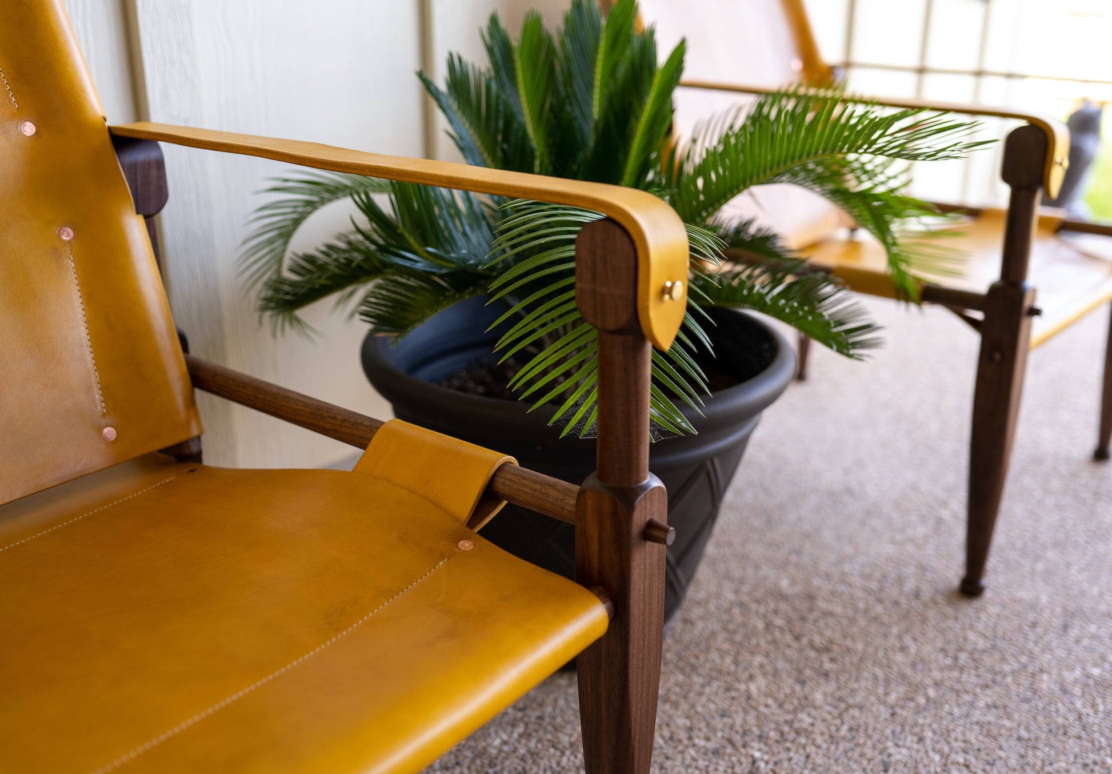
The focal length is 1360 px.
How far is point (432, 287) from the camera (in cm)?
125.2
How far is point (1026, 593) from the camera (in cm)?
149.2
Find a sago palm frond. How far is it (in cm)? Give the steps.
Pixel: (818, 162)
Edges: (671, 159), (984, 143)
Span in pixels = sqrt((984 - 671)^2 + (159 - 143)^2) = 313 px
Real span: about 28.8 cm
Distance = focal length * real span / span in pixels = 1360 * 28.8 / 313 = 125.1 cm
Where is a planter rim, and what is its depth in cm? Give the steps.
Pixel: (536, 422)
Edges: (372, 385), (780, 391)
Span in pixels = sqrt((780 - 372)^2 + (391 - 385)^2) = 408 px
Real span: about 36.2 cm
Distance = focal length * real span / span in pixels = 1360 * 36.2 / 408 = 120.7 cm
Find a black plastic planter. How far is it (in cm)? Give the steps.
Pixel: (576, 455)
Edges: (376, 388), (743, 451)
Span in pixels = sqrt((743 - 376)^2 + (451 - 388)^2) = 372 px
Real span: about 34.7 cm
Distance = focal length * real span / span in pixels = 1360 * 34.7 / 372 = 126.9 cm
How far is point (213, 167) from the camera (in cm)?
140.8
